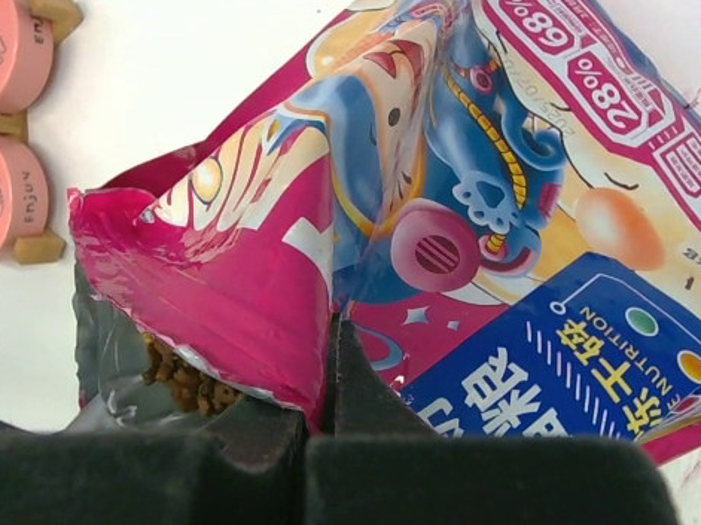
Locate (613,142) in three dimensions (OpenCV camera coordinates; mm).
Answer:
(118, -54, 259)

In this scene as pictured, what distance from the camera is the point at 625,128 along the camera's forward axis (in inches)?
10.35

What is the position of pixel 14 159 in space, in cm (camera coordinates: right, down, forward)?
(-30.3, -9.3, 52.4)

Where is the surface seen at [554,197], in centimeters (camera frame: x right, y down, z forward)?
(8.6, -2.8, 24.5)

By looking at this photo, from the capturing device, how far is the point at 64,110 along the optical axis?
1.814ft

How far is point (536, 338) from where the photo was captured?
21.9cm

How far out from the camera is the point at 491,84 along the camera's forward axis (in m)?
0.251

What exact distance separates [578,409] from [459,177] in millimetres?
97

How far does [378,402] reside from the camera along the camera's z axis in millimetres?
92

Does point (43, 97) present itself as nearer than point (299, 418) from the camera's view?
No

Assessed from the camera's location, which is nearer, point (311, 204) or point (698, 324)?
point (311, 204)

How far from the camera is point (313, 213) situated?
0.429 ft

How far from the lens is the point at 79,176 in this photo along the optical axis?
55.1 cm

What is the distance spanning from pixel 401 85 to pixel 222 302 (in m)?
0.096

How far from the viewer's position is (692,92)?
1.163ft

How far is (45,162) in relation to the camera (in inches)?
22.33

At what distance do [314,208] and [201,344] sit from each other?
0.040 metres

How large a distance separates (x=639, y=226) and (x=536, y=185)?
0.161ft

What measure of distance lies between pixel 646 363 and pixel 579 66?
0.138 metres

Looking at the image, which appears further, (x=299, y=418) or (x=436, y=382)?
(x=436, y=382)

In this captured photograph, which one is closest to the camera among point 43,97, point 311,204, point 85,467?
point 85,467

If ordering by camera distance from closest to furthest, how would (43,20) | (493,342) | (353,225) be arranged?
(353,225), (493,342), (43,20)

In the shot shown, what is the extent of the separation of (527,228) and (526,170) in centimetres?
2.6
